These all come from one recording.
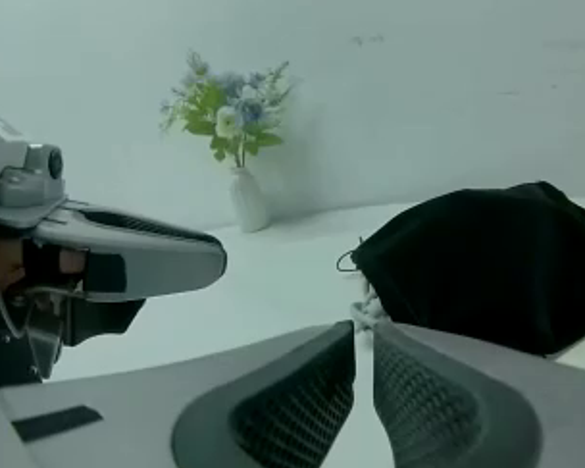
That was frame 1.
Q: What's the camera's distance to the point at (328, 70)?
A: about 0.484 meters
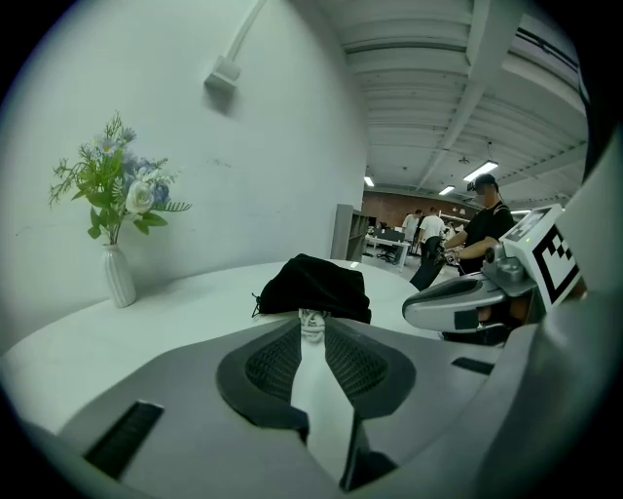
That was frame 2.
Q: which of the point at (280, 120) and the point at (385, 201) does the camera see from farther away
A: the point at (385, 201)
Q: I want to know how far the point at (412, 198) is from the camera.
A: about 4.199 meters
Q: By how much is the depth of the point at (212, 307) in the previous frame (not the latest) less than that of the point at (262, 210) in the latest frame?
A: 0.162 meters
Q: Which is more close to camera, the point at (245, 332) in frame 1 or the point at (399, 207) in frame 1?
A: the point at (245, 332) in frame 1
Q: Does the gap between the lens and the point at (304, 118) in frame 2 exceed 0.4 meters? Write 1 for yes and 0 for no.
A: 1
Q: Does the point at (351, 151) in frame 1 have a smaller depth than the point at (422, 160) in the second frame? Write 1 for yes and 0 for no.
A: 1
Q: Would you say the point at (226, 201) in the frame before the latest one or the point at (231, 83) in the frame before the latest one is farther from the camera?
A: the point at (226, 201) in the frame before the latest one
